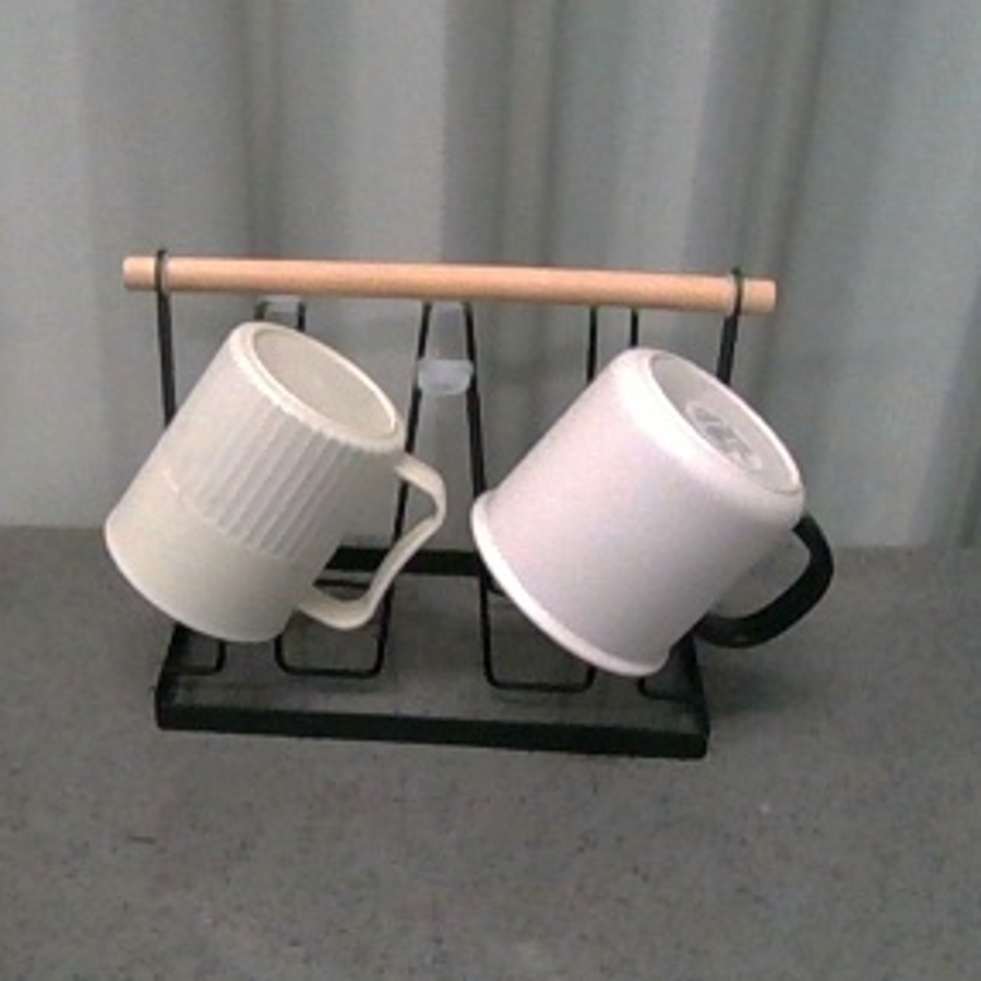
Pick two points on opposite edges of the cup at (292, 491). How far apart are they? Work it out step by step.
True span ~ 11.5 cm
Edge pixels: (199, 631), (369, 377)
Span in pixels = sqrt((369 - 199)**2 + (631 - 377)**2) = 306 px
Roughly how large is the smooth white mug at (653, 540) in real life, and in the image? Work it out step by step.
True span ~ 10.8 cm
Edge pixels: (555, 639), (766, 428)
Span in pixels = sqrt((766 - 555)**2 + (639 - 428)**2) = 298 px
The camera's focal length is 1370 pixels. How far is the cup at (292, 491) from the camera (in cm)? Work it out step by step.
Distance = focal length * true span / span in pixels = 1370 * 11.5 / 306 = 51.5 cm
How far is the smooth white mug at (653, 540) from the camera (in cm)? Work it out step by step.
Distance = focal length * true span / span in pixels = 1370 * 10.8 / 298 = 49.7 cm
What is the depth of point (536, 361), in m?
0.586
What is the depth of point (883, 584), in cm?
66.2
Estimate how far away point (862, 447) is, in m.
0.687
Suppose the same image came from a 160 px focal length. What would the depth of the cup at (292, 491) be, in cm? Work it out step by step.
Distance = focal length * true span / span in pixels = 160 * 11.5 / 306 = 6.0 cm
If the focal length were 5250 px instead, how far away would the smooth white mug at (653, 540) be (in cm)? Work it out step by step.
Distance = focal length * true span / span in pixels = 5250 * 10.8 / 298 = 190.3 cm
